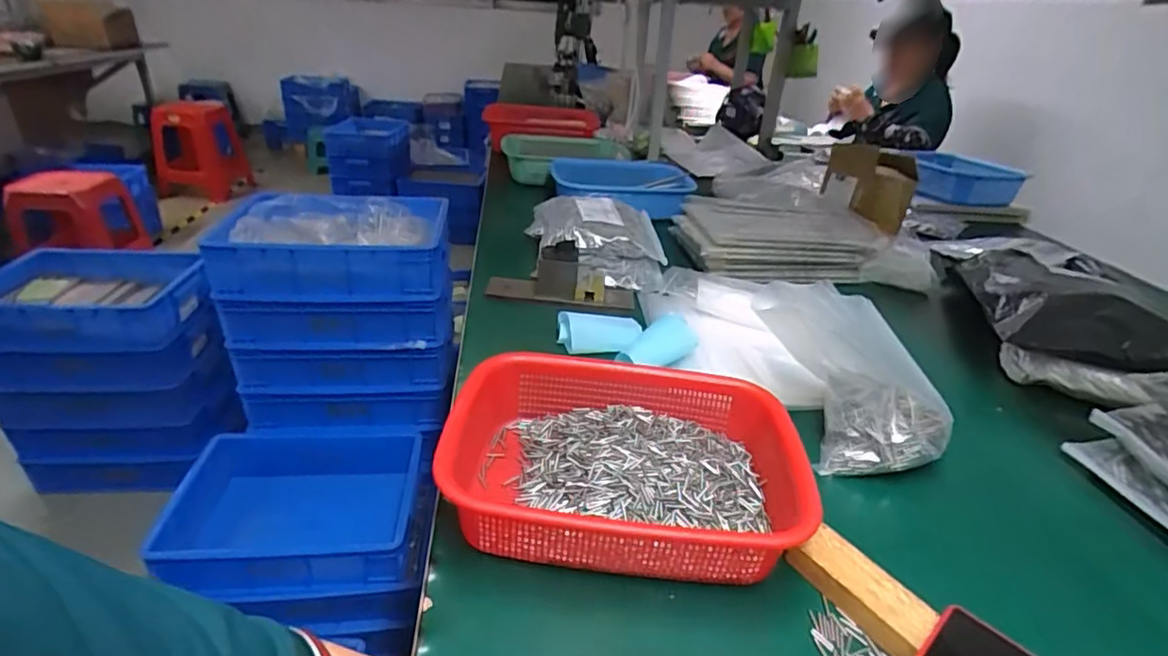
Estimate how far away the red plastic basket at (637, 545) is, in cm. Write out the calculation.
Opposite edges: (433, 456), (823, 507)
True size: about 33.7 cm
Size in pixels = sqrt((823 - 433)^2 + (507 - 456)^2) = 393 px
Focal length: about 590 px
Depth = focal length * true size / size in pixels = 590 * 33.7 / 393 = 50.6 cm
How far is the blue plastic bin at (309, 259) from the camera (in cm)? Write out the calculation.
Opposite edges: (198, 247), (448, 247)
True size: about 50.5 cm
Size in pixels = 448 - 198 = 250 px
Depth = focal length * true size / size in pixels = 590 * 50.5 / 250 = 119.2 cm
